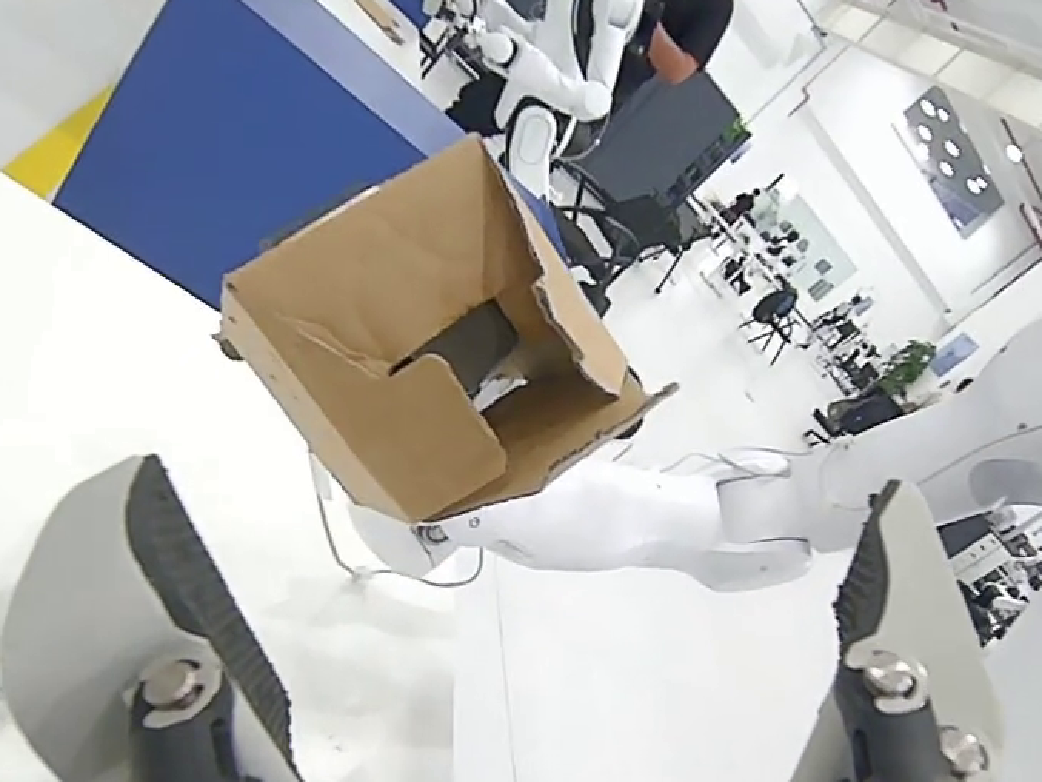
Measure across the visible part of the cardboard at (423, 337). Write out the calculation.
Physical size ≈ 9.1 cm
Edges: (332, 211), (533, 491)
Apparent size = √((533 - 332)² + (491 - 211)²) = 345 px
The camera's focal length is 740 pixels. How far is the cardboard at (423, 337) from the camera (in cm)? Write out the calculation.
Distance from the camera = focal length × physical size / apparent size = 740 × 9.1 / 345 = 19.5 cm
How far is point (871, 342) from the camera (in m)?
6.430
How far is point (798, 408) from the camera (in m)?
5.786
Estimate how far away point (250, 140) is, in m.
0.930
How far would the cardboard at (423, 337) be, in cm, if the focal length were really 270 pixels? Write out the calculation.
Distance from the camera = focal length × physical size / apparent size = 270 × 9.1 / 345 = 7.1 cm
